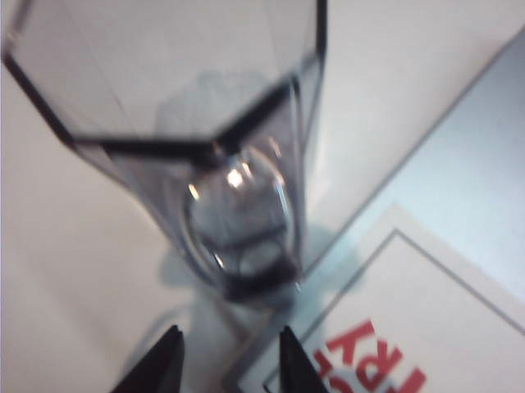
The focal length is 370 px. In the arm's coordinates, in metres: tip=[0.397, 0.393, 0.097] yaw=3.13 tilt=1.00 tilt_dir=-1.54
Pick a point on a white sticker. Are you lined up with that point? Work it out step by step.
White sticker: pixel (385, 328)
Going straight down, the gripper lands at: (251, 351)
Gap right in the picture ≈ 0.050 m
Gap up in the picture ≈ 0.008 m
Picture right, in the arm's axes = (cos(yaw), sin(yaw)) = (cos(3.13), sin(3.13)) = (-1.000, 0.012)
Picture up, in the arm's axes = (-sin(yaw), cos(yaw)) = (-0.012, -1.000)
Move = gap right · picture right + gap up · picture up = 0.050 · (-1.000, 0.012) + 0.008 · (-0.012, -1.000) = (-0.050, -0.007) m
Goal = tip + move = (0.397, 0.393) + (-0.050, -0.007) = (0.347, 0.386) m
Length of the move = √((-0.050)² + (-0.007)²) = 0.050 m
Lined up (within 0.02 m)? 0.050 ≥ 0.02, so no
